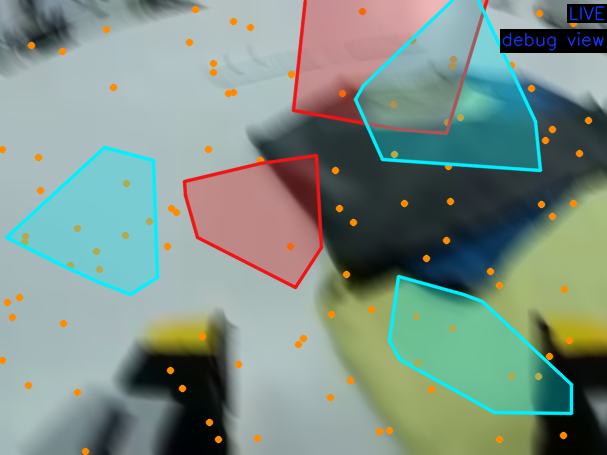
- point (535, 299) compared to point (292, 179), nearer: point (535, 299)
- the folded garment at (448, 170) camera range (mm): 228
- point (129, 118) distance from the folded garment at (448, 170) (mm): 320
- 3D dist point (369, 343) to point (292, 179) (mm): 126
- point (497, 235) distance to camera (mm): 186
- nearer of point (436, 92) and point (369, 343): point (369, 343)
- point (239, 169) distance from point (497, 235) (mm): 186
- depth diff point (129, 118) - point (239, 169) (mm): 75
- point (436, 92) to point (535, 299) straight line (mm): 238
